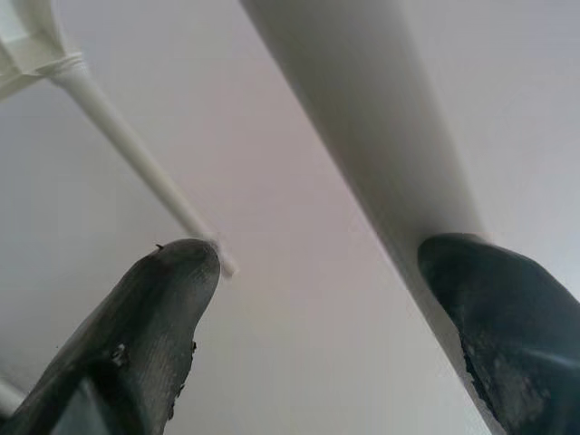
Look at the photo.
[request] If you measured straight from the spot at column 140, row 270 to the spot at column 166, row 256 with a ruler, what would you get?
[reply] Somewhere around 8 millimetres.
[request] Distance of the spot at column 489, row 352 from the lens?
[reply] That's 69 millimetres.
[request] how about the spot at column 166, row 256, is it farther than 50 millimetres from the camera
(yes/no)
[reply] yes
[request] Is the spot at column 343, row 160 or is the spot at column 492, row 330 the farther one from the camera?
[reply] The spot at column 343, row 160 lies farther out.
